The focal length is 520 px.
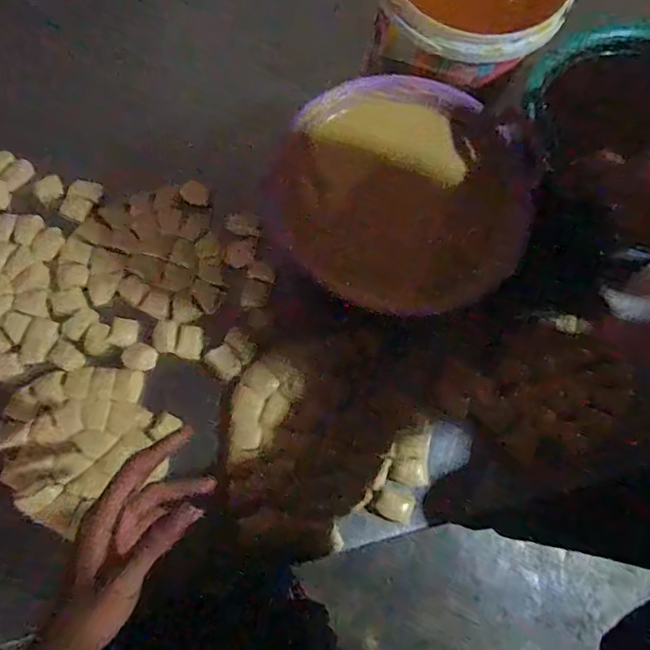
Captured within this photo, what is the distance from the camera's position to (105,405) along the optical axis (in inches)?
22.46

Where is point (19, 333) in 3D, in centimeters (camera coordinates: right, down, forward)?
(-36.5, 1.1, 58.2)

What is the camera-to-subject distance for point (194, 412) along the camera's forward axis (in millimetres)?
582

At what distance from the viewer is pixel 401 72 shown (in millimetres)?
639

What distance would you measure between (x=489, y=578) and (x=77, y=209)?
1350 millimetres

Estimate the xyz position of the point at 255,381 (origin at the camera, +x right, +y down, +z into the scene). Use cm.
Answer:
(-8.3, 6.5, 60.3)

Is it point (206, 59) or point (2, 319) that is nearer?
point (2, 319)

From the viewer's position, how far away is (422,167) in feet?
2.037

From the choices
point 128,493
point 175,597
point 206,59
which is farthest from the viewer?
point 206,59

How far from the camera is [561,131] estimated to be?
1.966ft

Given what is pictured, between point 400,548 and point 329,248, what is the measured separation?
3.725 ft

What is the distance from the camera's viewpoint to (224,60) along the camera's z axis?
124.2 centimetres

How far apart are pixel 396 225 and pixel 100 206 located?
1.223ft

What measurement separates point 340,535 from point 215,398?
204 mm

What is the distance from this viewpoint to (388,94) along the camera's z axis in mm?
628

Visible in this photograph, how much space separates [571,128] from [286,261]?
0.347m

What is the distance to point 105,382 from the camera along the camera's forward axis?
0.576 meters

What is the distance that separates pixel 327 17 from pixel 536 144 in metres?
0.890

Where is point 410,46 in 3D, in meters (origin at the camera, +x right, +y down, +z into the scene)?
(0.095, -0.321, 0.603)

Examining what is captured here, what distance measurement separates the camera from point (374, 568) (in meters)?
1.478

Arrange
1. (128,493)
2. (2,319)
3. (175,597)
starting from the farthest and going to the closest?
(2,319) > (175,597) > (128,493)

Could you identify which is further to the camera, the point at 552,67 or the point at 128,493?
the point at 552,67

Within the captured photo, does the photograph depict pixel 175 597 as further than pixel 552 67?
No
